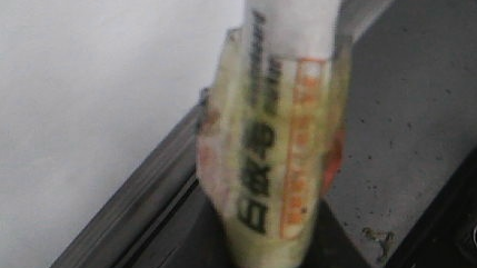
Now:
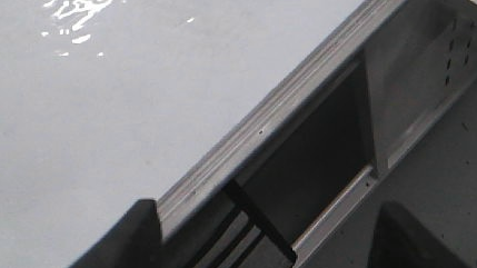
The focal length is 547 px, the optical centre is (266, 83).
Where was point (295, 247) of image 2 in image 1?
hidden
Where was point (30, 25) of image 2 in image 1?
out of view
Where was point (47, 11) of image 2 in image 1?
out of view
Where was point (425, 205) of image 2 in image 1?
[362, 70]
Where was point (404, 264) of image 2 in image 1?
on the gripper
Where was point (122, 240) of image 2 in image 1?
on the gripper
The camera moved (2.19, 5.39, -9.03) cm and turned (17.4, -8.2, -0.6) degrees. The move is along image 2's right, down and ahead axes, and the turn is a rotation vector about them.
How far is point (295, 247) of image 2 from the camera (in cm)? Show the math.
Same point in image 1: hidden, so can't triangulate
Estimated depth ≈ 64.2 cm
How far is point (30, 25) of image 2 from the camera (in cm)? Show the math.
Same point in image 1: out of view, so can't triangulate
Estimated depth ≈ 25.4 cm
